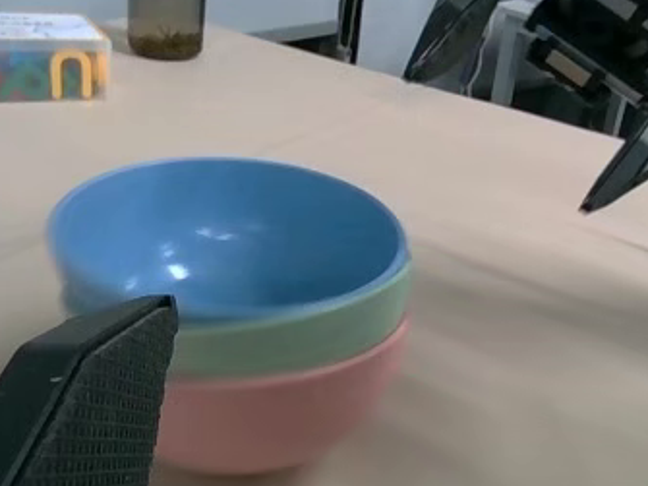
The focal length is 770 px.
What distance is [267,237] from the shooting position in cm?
34.4

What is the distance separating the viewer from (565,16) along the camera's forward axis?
304 millimetres

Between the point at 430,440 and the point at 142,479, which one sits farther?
the point at 430,440

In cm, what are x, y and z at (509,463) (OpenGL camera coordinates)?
(7.8, -9.3, -31.6)

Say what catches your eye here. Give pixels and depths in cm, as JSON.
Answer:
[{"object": "small box", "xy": [31, 55], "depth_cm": 65.3}]

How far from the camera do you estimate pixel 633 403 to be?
0.357 m

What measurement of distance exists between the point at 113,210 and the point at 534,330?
230 millimetres

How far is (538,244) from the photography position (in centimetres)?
51.1

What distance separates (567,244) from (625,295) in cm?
6.9

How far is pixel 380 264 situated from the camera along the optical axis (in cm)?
30.4

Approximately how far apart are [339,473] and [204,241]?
11.7 centimetres

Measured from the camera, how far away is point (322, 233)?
0.332 metres

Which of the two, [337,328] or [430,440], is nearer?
[337,328]

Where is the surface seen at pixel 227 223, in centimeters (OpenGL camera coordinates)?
(-4.3, 0.8, -34.6)

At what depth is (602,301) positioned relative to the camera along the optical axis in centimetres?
44.8

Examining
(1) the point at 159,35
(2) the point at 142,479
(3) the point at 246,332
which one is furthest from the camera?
(1) the point at 159,35

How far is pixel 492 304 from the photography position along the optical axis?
43.1cm
